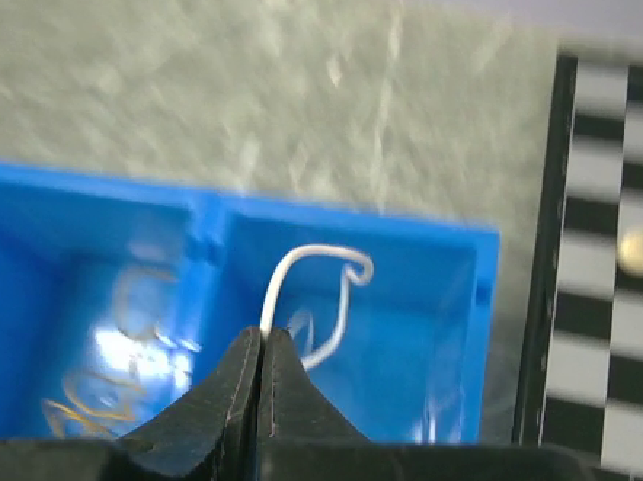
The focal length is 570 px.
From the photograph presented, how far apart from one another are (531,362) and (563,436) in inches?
1.86

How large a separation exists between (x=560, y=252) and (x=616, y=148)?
0.09m

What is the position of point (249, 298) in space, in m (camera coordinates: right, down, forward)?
(-0.047, 0.038, 0.371)

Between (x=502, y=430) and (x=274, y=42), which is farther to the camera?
(x=274, y=42)

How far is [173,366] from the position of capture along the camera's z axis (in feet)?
0.92

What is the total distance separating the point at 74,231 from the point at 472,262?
25.4 cm

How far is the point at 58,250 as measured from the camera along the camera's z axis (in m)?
0.40

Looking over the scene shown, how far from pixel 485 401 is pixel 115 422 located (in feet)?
0.81

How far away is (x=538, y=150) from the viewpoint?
17.59 inches

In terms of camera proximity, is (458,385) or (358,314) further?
(358,314)

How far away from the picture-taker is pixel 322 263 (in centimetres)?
36.2

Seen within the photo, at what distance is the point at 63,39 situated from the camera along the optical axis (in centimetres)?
51.0

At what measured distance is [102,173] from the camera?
45.5 cm

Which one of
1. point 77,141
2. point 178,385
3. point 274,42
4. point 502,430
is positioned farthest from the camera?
point 274,42

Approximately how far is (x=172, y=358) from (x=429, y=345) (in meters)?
0.18

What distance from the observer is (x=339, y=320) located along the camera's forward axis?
391 mm

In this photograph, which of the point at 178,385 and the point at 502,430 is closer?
the point at 178,385

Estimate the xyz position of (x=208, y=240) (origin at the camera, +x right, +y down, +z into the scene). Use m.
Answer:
(-0.061, 0.000, 0.304)

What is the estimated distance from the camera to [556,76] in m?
0.45

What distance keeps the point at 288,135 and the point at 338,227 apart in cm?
17.5

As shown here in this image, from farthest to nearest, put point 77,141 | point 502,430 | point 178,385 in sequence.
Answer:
point 77,141 → point 502,430 → point 178,385

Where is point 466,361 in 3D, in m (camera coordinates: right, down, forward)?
(0.070, 0.058, 0.277)

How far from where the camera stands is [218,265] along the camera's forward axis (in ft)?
0.99
